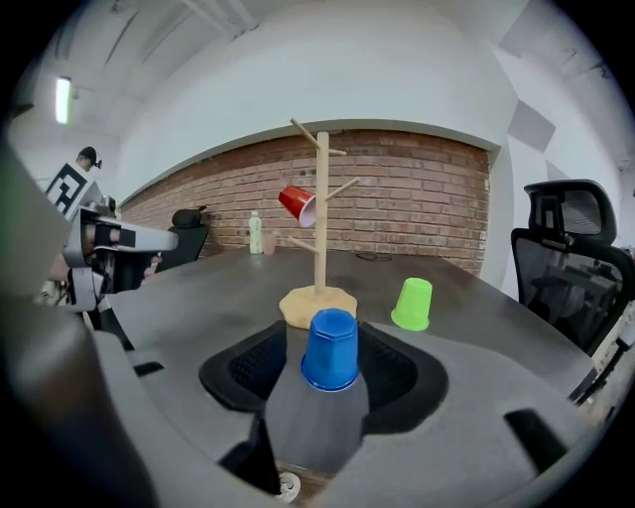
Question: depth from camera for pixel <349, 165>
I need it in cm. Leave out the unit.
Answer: 73.9

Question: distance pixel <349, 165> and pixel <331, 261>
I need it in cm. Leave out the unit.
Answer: 53.1

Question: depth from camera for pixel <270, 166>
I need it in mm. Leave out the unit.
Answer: 841

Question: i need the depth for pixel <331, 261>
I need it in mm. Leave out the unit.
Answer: 639

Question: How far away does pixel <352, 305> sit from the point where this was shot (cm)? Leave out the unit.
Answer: 29.0

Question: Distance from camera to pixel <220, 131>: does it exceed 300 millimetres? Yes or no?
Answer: yes

